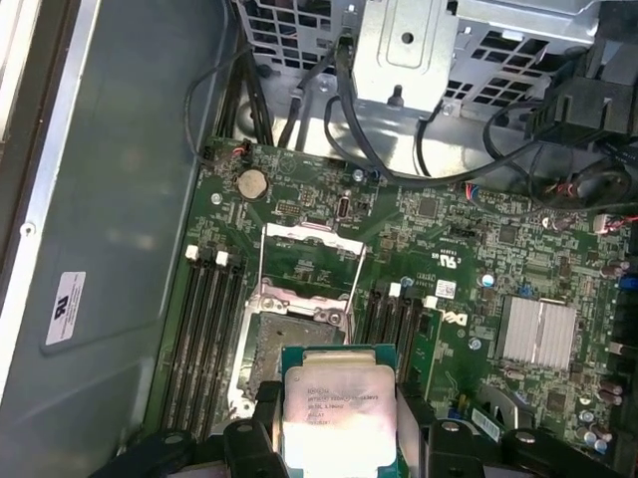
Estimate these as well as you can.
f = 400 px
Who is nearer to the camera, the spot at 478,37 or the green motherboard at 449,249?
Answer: spot at 478,37
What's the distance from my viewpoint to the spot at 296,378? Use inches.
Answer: 6.0
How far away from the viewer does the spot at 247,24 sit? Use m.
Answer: 0.246
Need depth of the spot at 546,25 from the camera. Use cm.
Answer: 20.2
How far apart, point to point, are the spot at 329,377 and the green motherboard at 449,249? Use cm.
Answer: 15.6
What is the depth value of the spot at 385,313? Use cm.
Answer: 26.6
